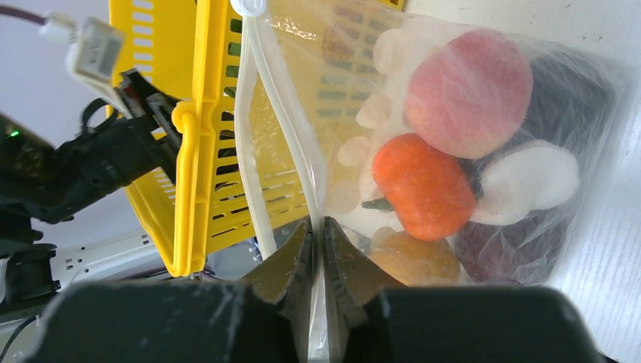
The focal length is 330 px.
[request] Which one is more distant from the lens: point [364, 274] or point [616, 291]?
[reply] point [616, 291]
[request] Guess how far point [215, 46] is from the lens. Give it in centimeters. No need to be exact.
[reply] 23
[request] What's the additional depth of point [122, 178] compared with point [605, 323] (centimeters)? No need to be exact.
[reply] 5
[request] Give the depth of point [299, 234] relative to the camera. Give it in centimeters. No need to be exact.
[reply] 12
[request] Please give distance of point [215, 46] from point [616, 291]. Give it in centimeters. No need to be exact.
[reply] 35
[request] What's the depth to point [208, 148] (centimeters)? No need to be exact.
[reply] 26
